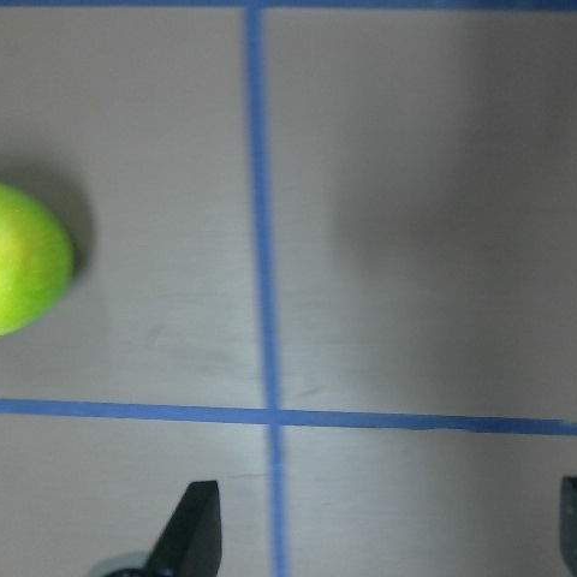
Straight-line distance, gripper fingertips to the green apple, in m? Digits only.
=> 0.236
